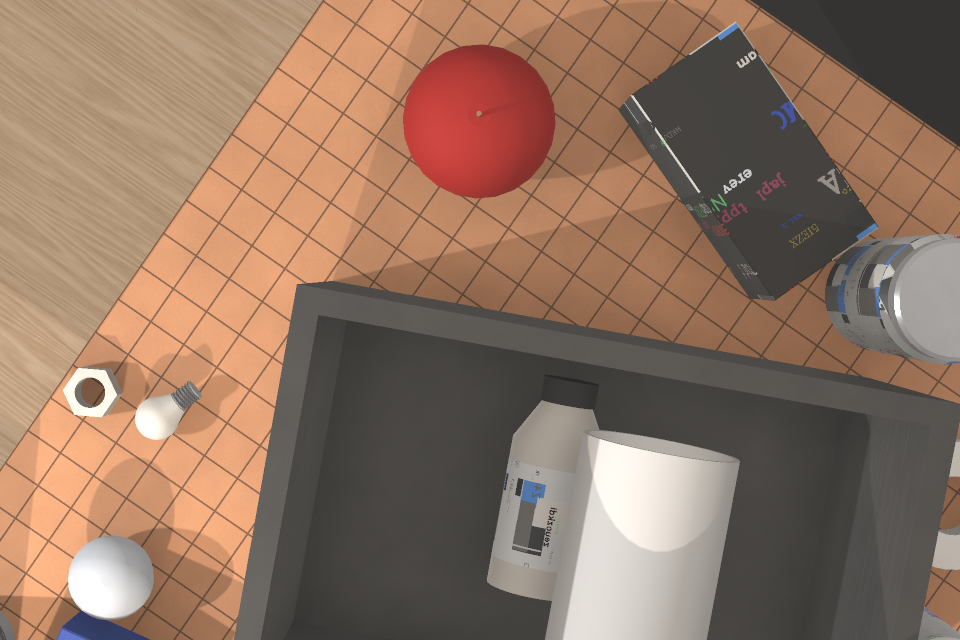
**i need the depth for the nut near x=77, y=398
[A] 86.9 cm
[B] 40.8 cm**
[A] 86.9 cm

**Give me the depth of the box near x=747, y=166.
[A] 46.3 cm
[B] 80.0 cm**
[B] 80.0 cm

**More than 50 cm between the camera and pixel x=919, y=61?
[A] Yes
[B] No**
[A] Yes

**What depth does the camera see the ball near x=110, y=577 at?
[A] 83.9 cm
[B] 158.8 cm**
[A] 83.9 cm

**Estimate how far the bottle near x=541, y=488 lies from the nut near x=77, y=398 in the physical scene.
[A] 25.8 cm
[B] 15.6 cm
[C] 9.5 cm
[D] 5.8 cm**
[A] 25.8 cm

**Need depth of the bottle near x=541, y=488 from the camera.
[A] 82.8 cm
[B] 57.2 cm**
[A] 82.8 cm

